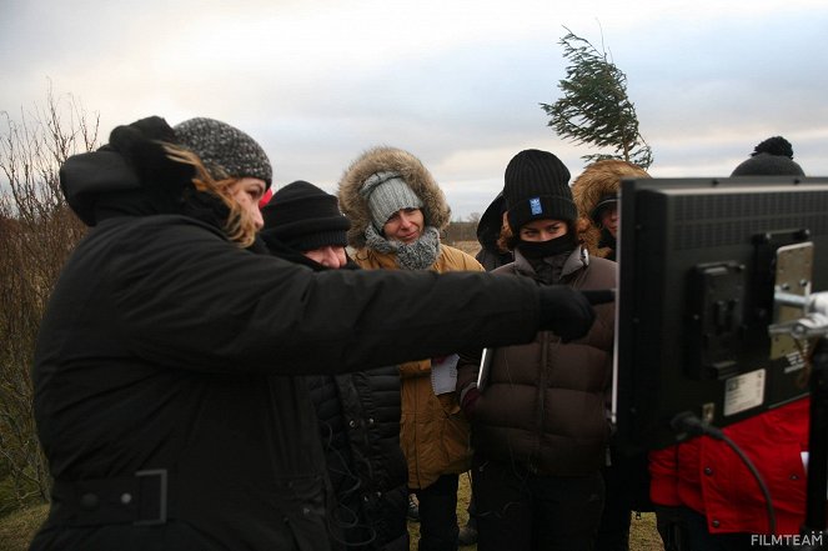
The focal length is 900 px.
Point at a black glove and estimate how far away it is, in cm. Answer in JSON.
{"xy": [565, 311], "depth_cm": 163.5}
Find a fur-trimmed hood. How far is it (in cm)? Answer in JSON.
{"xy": [406, 173], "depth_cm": 288.5}
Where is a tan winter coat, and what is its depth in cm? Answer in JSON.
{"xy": [418, 400], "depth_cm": 274.9}
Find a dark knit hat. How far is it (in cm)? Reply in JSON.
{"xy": [224, 149], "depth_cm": 179.6}
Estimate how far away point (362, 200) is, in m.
2.902
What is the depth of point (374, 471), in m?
2.319
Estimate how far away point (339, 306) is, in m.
1.573
